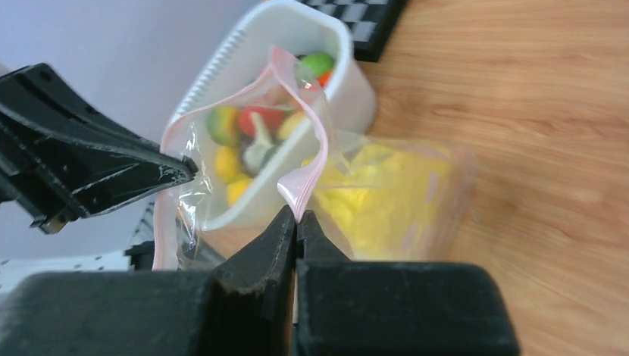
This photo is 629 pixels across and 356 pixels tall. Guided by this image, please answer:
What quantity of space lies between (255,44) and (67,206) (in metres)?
0.426

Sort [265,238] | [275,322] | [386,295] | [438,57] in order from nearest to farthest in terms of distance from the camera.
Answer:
[386,295] → [275,322] → [265,238] → [438,57]

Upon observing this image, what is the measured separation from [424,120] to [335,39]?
17.2 cm

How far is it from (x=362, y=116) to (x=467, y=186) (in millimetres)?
171

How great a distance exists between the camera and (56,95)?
20.8 centimetres

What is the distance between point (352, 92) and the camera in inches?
16.56

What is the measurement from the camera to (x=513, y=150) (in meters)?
0.385

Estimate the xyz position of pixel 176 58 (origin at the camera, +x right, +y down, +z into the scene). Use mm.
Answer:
(-328, -283, 760)

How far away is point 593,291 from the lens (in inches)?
12.19

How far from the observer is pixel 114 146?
210mm

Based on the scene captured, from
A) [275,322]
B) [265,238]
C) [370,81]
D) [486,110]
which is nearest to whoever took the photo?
[275,322]

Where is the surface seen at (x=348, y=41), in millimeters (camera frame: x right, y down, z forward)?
(41, -164, 387)

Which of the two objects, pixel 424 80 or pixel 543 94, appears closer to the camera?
pixel 543 94

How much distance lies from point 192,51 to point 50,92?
64.3cm

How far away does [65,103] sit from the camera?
0.690 ft

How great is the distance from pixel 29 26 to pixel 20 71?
0.533 m

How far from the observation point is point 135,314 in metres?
0.031

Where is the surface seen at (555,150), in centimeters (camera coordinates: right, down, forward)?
(26.9, -3.1, 36.1)

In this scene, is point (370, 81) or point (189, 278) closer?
point (189, 278)

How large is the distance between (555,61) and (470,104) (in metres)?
0.101

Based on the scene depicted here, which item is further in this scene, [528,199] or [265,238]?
[528,199]

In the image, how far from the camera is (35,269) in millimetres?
447

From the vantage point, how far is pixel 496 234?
36.9 centimetres
